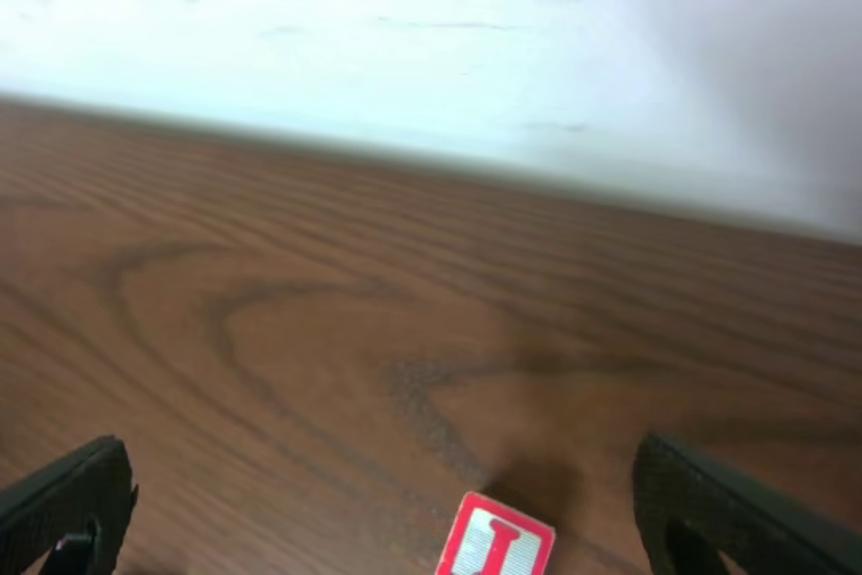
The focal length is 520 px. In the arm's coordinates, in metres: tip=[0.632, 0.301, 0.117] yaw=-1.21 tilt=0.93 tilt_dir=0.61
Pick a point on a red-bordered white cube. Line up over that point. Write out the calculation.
Red-bordered white cube: at (500, 542)
Where the gripper would land: (456, 505)
Offset right in the picture ~ 0.013 m
Offset up in the picture ~ -0.011 m
Picture right, in the arm's axes = (cos(yaw), sin(yaw)) = (cos(-1.21), sin(-1.21)) = (0.353, -0.936)
Picture up, in the arm's axes = (-sin(yaw), cos(yaw)) = (0.936, 0.353)
Move = offset right * picture right + offset up * picture up = 0.013 * (0.353, -0.936) + (-0.011) * (0.936, 0.353) = (-0.006, -0.016) m
New position = tip + move = (0.632, 0.301) + (-0.006, -0.016) = (0.626, 0.285) m
Distance to move = sqrt((-0.006)**2 + (-0.016)**2) = 0.017 m
Lined up already (within 0.02 m)? 0.017 < 0.02, so yes
